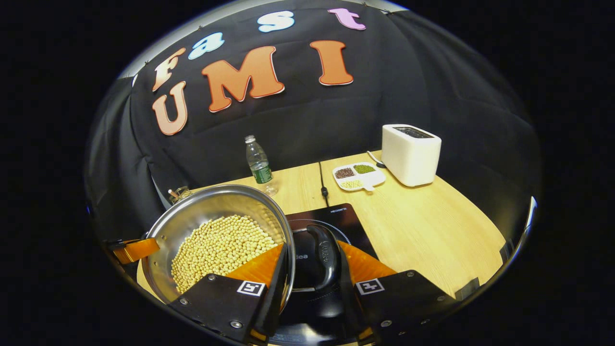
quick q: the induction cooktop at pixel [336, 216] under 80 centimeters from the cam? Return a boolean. true
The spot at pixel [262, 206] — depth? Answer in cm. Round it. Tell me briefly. About 19 centimeters from the camera.
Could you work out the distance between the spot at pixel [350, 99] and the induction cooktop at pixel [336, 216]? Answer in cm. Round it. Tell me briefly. Looks like 53 centimeters.
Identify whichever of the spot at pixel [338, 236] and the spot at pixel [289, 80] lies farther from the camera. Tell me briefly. The spot at pixel [289, 80] is further away.
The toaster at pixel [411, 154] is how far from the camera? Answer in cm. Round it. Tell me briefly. About 31 centimeters.
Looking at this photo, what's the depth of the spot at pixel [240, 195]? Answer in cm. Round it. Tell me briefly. The spot at pixel [240, 195] sits about 21 centimeters away.
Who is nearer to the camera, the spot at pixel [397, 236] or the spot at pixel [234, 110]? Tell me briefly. The spot at pixel [397, 236] is closer to the camera.
